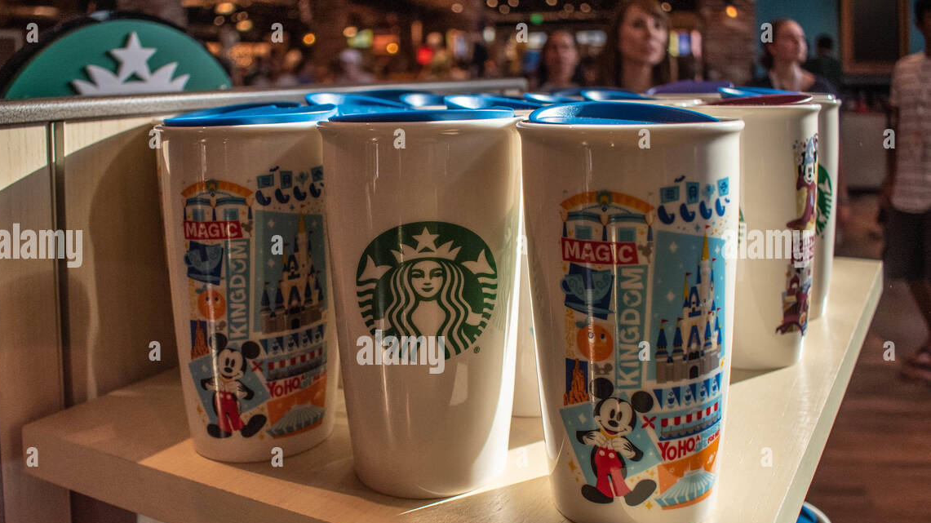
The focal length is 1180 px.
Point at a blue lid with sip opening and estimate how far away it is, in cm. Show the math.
Position in the image: (424, 115)
Edge pixels: (330, 117), (513, 113)
Size in the image = √((513 - 330)² + (117 - 113)²) = 183 px
Actual size ≈ 7.4 cm
Distance from the camera = focal length × actual size / size in the image = 1180 × 7.4 / 183 = 47.7 cm
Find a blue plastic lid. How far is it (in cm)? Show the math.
Position in the image: (616, 113)
Edge pixels: (531, 113), (715, 120)
Size in the image = √((715 - 531)² + (120 - 113)²) = 184 px
Actual size ≈ 7.4 cm
Distance from the camera = focal length × actual size / size in the image = 1180 × 7.4 / 184 = 47.5 cm
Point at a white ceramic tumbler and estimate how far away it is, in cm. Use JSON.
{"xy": [633, 308], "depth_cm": 45.1}
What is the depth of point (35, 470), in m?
0.62
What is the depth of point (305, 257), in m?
0.56
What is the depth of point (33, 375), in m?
0.63
